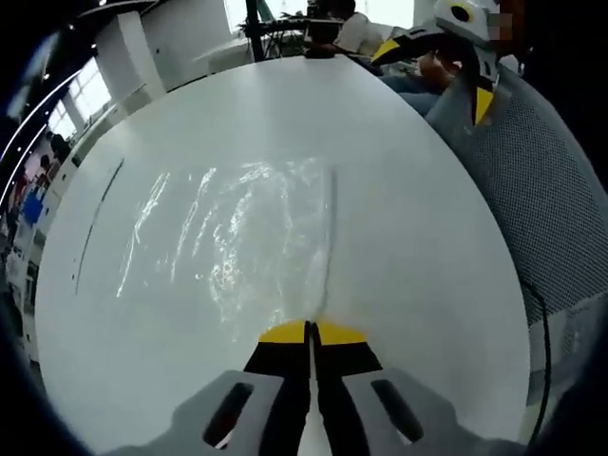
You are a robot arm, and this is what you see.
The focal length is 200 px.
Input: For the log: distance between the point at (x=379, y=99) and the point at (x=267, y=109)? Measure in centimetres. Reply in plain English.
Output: The estimated distance from the point at (x=267, y=109) to the point at (x=379, y=99) is 19.5 cm.
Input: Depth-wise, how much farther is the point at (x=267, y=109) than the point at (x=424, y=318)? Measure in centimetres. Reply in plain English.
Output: From the viewpoint, the point at (x=267, y=109) is farther than the point at (x=424, y=318) by approximately 15.8 cm.
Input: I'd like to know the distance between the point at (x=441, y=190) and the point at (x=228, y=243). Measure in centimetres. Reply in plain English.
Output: Straight-line distance, the point at (x=441, y=190) to the point at (x=228, y=243): 21.8 cm.
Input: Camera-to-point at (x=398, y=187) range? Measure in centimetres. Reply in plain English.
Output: The camera is separated from the point at (x=398, y=187) by 18.3 cm.
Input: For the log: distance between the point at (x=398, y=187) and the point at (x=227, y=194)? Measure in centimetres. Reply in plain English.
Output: The point at (x=227, y=194) lies at a distance from the point at (x=398, y=187) of about 17.2 cm.
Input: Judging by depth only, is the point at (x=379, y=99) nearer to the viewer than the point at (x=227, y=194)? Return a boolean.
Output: False
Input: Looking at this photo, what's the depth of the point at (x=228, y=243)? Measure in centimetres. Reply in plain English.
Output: From the viewpoint of this photo, the point at (x=228, y=243) is 16.4 cm away.
